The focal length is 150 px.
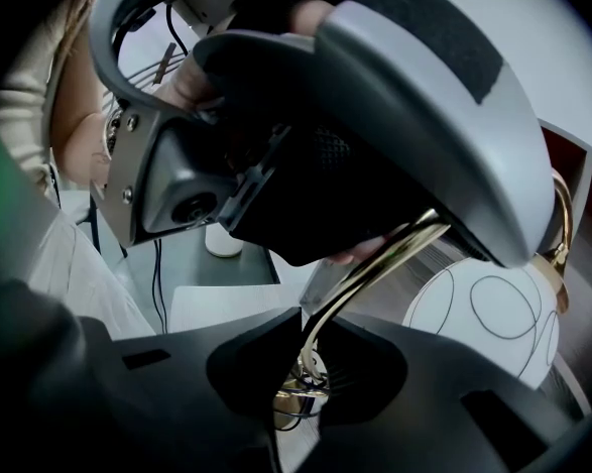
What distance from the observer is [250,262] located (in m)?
1.110

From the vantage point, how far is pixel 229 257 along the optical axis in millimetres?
1082

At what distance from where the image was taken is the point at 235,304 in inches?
13.98

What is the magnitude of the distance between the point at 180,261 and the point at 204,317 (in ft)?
2.720

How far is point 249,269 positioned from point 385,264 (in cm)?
108.2

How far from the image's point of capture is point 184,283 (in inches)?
31.73

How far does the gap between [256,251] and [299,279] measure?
591mm

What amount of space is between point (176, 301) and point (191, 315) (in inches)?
1.95

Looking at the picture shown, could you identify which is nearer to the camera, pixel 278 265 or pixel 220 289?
pixel 220 289

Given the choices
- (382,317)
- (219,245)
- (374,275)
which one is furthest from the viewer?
(219,245)

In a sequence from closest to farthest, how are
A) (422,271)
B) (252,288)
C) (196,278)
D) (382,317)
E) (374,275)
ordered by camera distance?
(374,275)
(422,271)
(382,317)
(252,288)
(196,278)

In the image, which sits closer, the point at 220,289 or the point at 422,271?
the point at 422,271

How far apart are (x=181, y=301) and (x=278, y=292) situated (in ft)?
0.833

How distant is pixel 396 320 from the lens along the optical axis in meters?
0.295

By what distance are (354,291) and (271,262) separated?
41.07 inches

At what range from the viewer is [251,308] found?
36.0 centimetres

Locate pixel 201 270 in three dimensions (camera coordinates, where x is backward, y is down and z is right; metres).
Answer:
(-0.916, 0.224, -0.621)

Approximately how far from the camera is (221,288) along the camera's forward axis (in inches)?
14.78

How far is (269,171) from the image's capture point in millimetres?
80

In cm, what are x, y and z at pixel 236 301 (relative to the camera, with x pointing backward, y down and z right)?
(-36.3, 16.3, -15.2)

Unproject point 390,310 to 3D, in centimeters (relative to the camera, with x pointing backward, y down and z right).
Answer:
(-31.3, 18.3, 22.9)

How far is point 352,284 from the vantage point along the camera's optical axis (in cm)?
7.2

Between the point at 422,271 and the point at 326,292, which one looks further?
the point at 326,292
